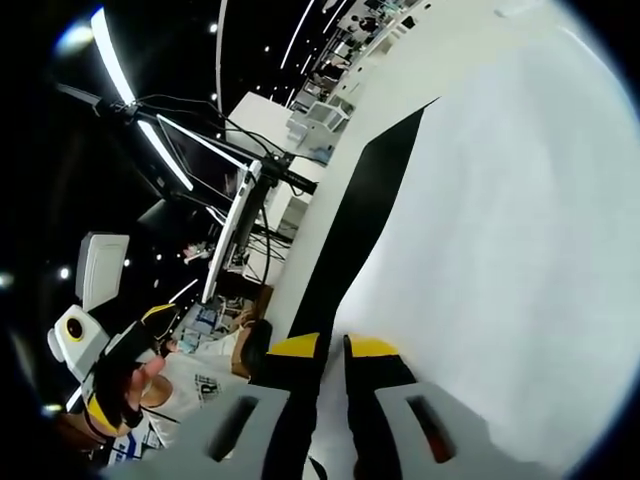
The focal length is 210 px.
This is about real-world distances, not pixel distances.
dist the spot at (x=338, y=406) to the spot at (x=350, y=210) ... 17.7 cm.
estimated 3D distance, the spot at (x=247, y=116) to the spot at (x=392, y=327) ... 473.0 cm.
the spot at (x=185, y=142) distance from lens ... 30.9 cm.
